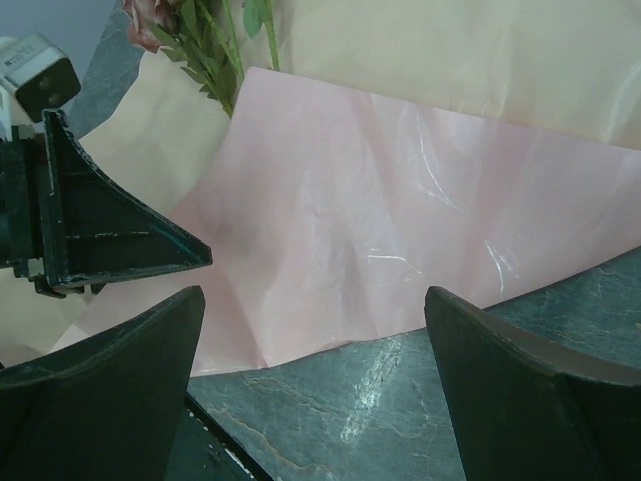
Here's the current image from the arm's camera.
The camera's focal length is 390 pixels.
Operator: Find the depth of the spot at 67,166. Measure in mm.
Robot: 218 mm
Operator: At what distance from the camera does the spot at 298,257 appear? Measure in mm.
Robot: 295 mm
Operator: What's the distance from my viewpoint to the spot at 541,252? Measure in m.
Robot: 0.215 m
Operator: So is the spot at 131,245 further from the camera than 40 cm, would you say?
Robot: No
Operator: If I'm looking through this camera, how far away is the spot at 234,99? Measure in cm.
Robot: 35.2 cm
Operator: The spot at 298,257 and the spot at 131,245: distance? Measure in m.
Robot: 0.117 m
